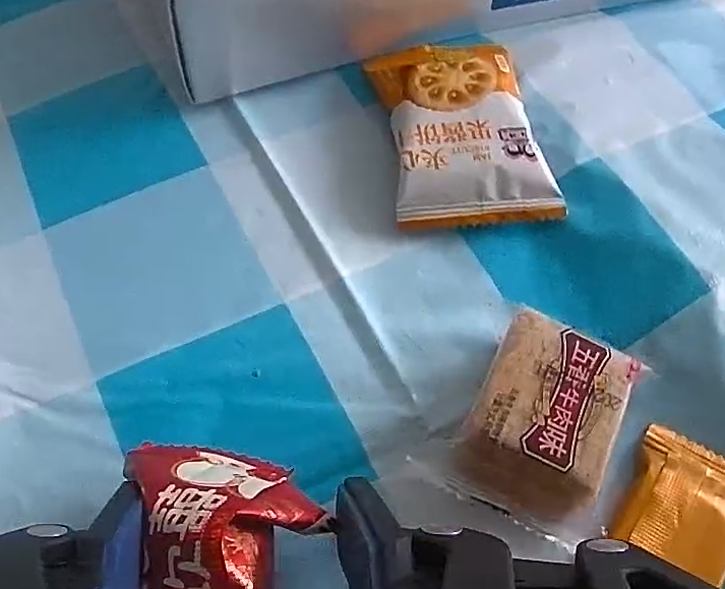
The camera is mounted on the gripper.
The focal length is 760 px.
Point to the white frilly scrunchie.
I can't spot any white frilly scrunchie.
